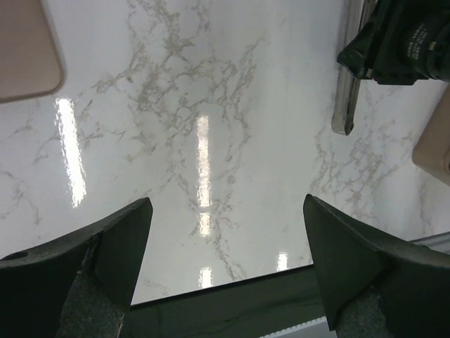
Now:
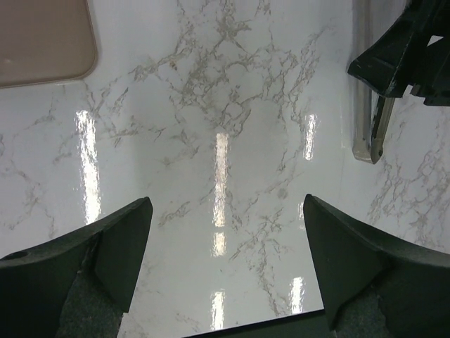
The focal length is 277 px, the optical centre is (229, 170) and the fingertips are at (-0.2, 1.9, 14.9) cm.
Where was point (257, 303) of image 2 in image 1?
[215, 270]
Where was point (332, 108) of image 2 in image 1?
[270, 106]
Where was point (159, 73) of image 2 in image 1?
[118, 86]
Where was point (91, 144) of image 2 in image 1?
[64, 146]
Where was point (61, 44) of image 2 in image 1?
[32, 67]
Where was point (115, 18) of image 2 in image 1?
[76, 43]
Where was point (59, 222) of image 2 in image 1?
[43, 212]
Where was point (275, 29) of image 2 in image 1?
[216, 44]
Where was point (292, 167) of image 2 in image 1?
[238, 157]
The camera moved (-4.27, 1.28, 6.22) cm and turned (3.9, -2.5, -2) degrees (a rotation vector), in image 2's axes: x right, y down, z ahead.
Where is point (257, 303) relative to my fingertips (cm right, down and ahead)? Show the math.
In image 1: (215, 270)
Lens distortion: small
With the camera's turn undone = (215, 270) rotated by (-3.9, 2.5, 2) degrees = (223, 291)
Disparity in x = 223 - 257 = -34 px
Pixels from centre = 223 - 229 = -6 px
Depth = (focal length · move right - pixels from centre · move ahead) / disparity = (277 · (-4.27) - (-6) · 6.22) / (-34) = (-1182.79 - (-37.32)) / (-34) = -1145.47 / (-34) = 33.7 cm
Right of the camera ≈ 3.5 cm
Down from the camera ≈ 16.3 cm
Offset = (right, down, depth) - fingertips = (3.5, 16.3, 33.7) - (-0.2, 1.9, 14.9) = (3.7, 14.4, 18.8) cm
If I closed now, would that point be between the fingertips? no
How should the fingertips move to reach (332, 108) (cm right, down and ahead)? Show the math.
In image 1: (270, 106)
Lens distortion: small
With the camera's turn undone = (270, 106) rotated by (-3.9, 2.5, 2) degrees = (284, 127)
Disparity in x = 284 - 332 = -48 px
Pixels from centre = 284 - 229 = 55 px
Depth = (focal length · move right - pixels from centre · move ahead) / disparity = (277 · (-4.27) - 55 · 6.22) / (-48) = (-1182.79 - 342.1) / (-48) = -1524.89 / (-48) = 31.8 cm
Right of the camera ≈ 12.0 cm
Down from the camera ≈ -7.2 cm
Offset = (right, down, depth) - fingertips = (12.0, -7.2, 31.8) - (-0.2, 1.9, 14.9) = (12.2, -9.1, 16.9) cm
If I closed now, would that point be between the fingertips? no
